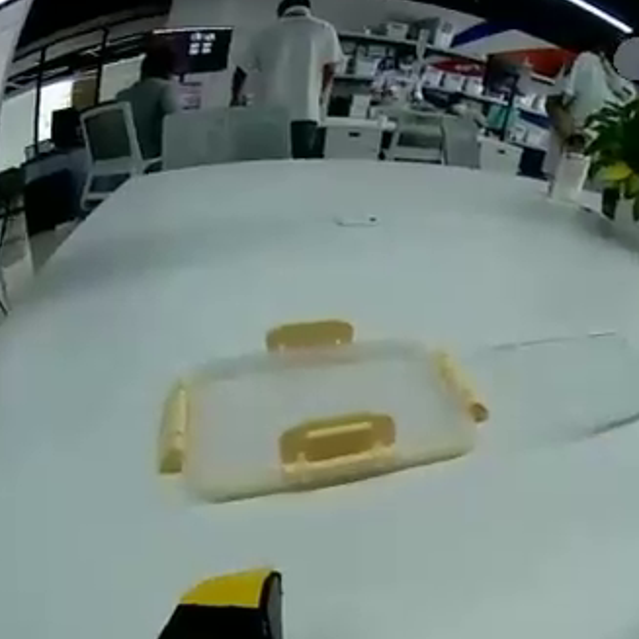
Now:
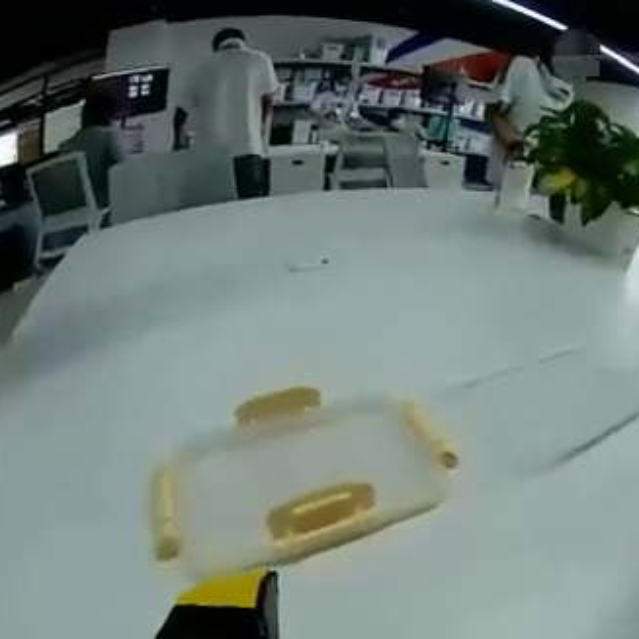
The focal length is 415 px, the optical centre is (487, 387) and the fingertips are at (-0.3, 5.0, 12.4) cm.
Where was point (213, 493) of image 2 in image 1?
[229, 412]
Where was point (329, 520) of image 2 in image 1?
[345, 451]
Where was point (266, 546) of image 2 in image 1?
[275, 470]
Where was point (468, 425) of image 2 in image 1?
[500, 382]
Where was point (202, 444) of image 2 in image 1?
[225, 366]
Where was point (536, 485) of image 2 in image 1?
[565, 453]
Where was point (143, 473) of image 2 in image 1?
[160, 388]
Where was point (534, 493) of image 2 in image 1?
[562, 459]
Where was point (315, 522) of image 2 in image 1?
[330, 451]
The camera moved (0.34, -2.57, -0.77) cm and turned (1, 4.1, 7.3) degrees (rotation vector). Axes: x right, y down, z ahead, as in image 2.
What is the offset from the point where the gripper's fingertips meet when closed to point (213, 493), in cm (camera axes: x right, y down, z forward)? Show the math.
Same point in image 1: (229, 412)
Lens distortion: too large to triangulate
Depth ≈ 21.4 cm
Right of the camera ≈ -17.3 cm
Down from the camera ≈ 6.7 cm
From the fingertips = (right, down, depth) − fingertips = (-17.3, 6.7, 21.4) − (-0.3, 5.0, 12.4) = (-17.0, 1.7, 9.0) cm
If I closed now, would that point be between the fingertips? no
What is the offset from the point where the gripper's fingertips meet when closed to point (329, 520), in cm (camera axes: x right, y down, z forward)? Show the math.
Same point in image 1: (345, 451)
Lens distortion: too large to triangulate
Depth ≈ 20.0 cm
Right of the camera ≈ -8.4 cm
Down from the camera ≈ 7.0 cm
From the fingertips = (right, down, depth) − fingertips = (-8.4, 7.0, 20.0) − (-0.3, 5.0, 12.4) = (-8.1, 2.0, 7.6) cm
If I closed now, would that point be between the fingertips? no
